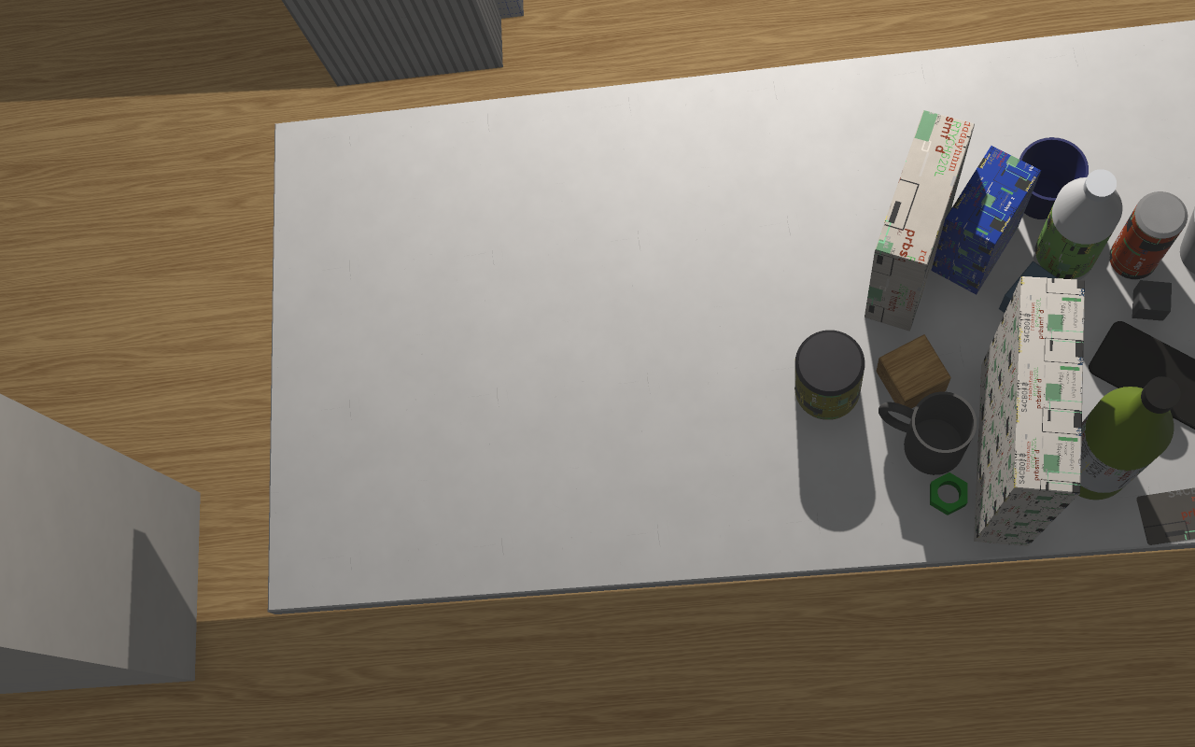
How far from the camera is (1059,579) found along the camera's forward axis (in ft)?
7.925

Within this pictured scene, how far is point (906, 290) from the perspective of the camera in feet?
4.876

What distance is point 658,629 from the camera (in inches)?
97.71

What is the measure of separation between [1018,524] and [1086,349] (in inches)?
10.72

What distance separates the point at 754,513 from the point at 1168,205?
0.547 meters

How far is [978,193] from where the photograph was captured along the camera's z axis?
1474 mm

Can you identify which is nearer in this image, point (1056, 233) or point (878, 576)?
point (1056, 233)

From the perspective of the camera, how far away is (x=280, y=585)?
161.8cm

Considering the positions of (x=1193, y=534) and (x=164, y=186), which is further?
(x=164, y=186)

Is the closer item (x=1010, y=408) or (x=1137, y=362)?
(x=1010, y=408)

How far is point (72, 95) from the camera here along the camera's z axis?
295.8 cm

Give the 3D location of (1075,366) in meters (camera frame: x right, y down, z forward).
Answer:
(0.436, -0.006, 1.275)

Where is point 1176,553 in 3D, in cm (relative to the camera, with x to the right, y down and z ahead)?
(99.5, 30.9, 240.2)

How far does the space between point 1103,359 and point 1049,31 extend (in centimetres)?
135.3

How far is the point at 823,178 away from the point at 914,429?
36.4 centimetres

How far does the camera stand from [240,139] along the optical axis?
2.875 metres

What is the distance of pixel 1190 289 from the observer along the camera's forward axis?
1575mm
